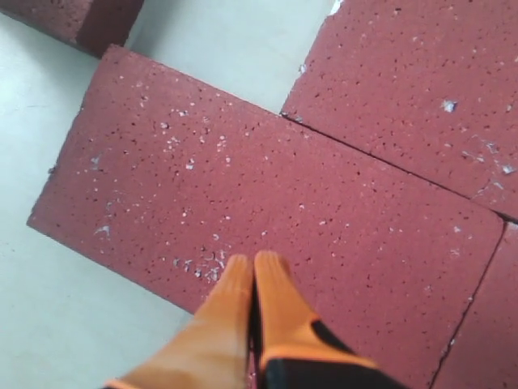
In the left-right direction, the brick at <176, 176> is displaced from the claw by forty-four millimetres to the left.
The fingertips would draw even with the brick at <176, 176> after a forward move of one hundred eleven millimetres.
